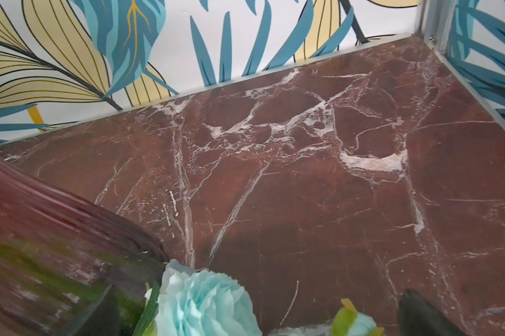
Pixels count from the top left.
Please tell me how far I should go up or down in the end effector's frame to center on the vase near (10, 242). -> The gripper should go 3.4 centimeters down.
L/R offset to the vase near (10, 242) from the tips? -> 14.5 centimeters left or so.
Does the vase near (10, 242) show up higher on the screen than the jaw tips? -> Yes.
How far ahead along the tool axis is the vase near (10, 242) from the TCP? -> Close to 5.9 centimeters.
